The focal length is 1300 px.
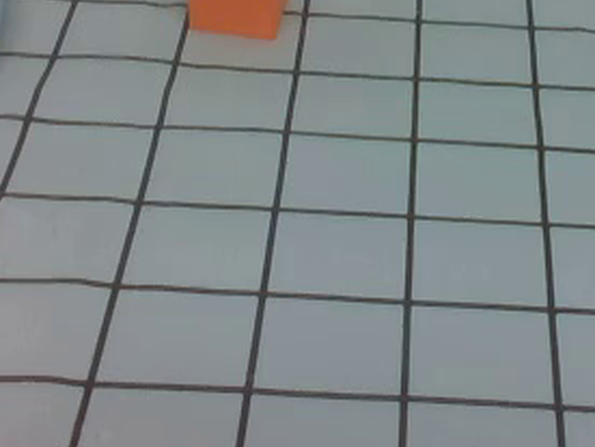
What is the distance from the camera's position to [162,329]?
17.19 inches

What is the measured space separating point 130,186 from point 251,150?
0.048 meters

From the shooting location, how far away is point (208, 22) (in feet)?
1.799

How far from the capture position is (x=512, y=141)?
1.663ft

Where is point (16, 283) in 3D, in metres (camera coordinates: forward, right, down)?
(0.449, -0.093, 0.020)

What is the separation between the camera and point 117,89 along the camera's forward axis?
52.2cm

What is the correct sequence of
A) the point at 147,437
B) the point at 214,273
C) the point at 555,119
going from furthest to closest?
the point at 555,119
the point at 214,273
the point at 147,437

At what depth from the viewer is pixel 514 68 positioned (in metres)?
0.539

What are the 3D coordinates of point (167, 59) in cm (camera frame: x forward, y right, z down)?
(53.7, -5.3, -6.7)

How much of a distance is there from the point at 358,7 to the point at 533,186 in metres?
0.129

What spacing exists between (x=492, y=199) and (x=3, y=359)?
0.181 meters

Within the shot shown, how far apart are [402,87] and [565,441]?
0.581 feet

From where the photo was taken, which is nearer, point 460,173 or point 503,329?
point 503,329

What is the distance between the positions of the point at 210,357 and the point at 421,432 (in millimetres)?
72

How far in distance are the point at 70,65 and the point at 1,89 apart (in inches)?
1.15

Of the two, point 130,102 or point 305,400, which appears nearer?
point 305,400

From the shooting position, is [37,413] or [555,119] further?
[555,119]

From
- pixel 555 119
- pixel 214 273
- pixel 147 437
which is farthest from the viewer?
pixel 555 119

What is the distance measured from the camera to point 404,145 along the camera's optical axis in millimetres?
503

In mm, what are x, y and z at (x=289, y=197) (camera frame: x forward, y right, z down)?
(481, -3, -9)

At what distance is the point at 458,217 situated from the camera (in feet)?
1.562

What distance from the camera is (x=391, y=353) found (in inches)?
16.98

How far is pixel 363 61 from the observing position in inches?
21.26
